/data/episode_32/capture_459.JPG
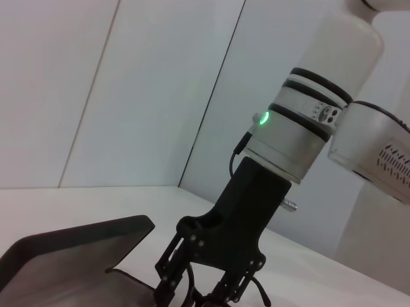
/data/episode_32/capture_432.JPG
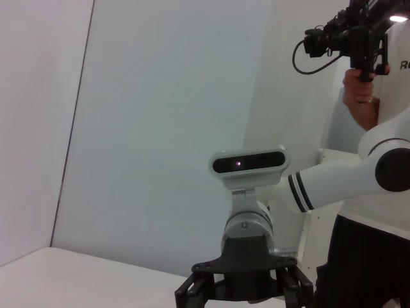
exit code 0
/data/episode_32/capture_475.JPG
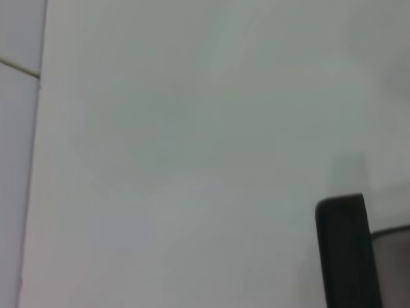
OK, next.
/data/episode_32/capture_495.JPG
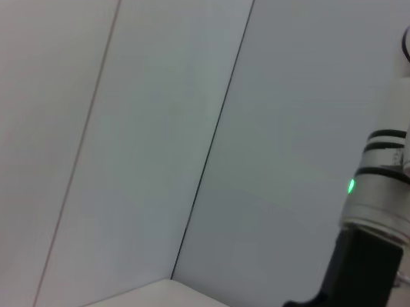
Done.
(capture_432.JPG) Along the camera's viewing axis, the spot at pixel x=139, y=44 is 88.1 centimetres out.
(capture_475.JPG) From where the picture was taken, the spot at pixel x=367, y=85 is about 31.1 centimetres away.
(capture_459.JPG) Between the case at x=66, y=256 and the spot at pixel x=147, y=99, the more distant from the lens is the spot at pixel x=147, y=99.
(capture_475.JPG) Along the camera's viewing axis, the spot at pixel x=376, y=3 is 31.9 centimetres out.
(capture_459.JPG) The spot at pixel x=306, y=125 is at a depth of 34.5 centimetres.
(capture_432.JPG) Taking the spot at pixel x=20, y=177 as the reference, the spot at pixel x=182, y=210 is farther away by 15.2 centimetres.
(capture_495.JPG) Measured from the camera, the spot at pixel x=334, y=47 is 86.1 centimetres away.
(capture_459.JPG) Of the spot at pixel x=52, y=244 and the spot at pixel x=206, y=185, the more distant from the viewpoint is the spot at pixel x=206, y=185.
